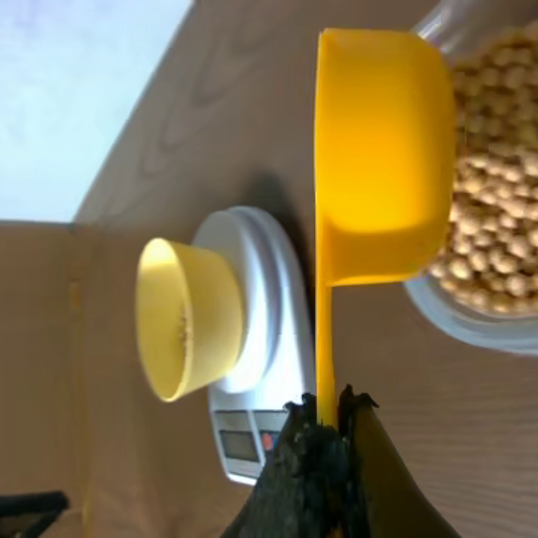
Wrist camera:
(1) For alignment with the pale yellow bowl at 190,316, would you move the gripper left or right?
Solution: left
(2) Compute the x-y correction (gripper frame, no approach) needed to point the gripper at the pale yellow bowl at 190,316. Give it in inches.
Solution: left by 3.2 inches, then down by 3.4 inches
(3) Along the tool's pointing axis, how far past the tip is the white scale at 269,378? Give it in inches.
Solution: approx. 8.3 inches
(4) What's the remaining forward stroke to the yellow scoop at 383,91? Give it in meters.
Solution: approx. 0.035 meters
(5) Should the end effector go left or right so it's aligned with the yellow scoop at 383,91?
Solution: right
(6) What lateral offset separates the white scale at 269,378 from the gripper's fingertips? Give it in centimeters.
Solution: left by 3.5 centimeters
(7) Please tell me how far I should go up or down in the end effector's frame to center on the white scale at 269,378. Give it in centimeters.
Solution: down by 14.6 centimeters
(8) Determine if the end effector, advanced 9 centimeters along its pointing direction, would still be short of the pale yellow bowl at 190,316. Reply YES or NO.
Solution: YES
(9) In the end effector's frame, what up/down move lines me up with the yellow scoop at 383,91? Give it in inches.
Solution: up by 2.5 inches
